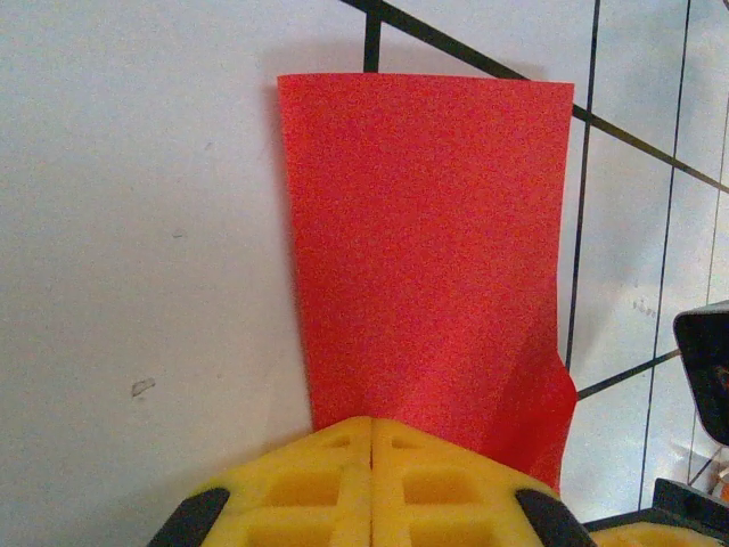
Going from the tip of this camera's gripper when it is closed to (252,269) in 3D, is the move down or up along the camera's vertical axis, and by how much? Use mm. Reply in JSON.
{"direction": "up", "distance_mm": 35}

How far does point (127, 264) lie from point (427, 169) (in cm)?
6.3

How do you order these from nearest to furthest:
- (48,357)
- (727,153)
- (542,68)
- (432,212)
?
(48,357), (432,212), (542,68), (727,153)

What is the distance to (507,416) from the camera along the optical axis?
5.25 inches

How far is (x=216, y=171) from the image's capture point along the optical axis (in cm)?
7.0

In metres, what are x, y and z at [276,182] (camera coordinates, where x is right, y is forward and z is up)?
(-0.015, 0.077, 0.016)

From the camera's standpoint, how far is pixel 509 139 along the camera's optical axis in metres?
0.118

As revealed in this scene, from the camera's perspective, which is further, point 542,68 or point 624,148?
point 624,148

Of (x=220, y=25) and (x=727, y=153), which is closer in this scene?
(x=220, y=25)

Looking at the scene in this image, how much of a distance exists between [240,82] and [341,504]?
0.213 feet

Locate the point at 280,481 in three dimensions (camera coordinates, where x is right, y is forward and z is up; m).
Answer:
(-0.013, 0.070, -0.032)

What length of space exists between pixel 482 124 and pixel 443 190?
2.2cm

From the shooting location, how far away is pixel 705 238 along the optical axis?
27.4 cm

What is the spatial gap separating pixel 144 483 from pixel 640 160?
0.690 ft

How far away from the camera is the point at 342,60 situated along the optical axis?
0.084 meters

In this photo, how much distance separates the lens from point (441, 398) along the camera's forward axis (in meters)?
0.110

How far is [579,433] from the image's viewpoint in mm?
173

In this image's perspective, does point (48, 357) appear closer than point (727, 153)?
Yes

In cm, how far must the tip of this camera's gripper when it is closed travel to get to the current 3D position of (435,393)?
2.3

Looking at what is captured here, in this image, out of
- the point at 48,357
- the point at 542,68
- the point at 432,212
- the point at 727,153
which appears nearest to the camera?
the point at 48,357

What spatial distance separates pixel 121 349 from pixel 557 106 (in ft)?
0.424

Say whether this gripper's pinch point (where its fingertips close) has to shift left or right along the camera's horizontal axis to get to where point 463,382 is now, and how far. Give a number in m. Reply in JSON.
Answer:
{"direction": "right", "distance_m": 0.024}

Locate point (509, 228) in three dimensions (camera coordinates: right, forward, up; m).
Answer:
(0.040, 0.122, 0.013)

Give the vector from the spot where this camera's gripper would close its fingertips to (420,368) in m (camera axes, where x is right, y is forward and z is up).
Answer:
(0.012, 0.010, 0.013)

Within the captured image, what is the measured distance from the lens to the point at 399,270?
96 millimetres

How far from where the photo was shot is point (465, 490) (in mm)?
71

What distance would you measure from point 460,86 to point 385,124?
1.03 inches
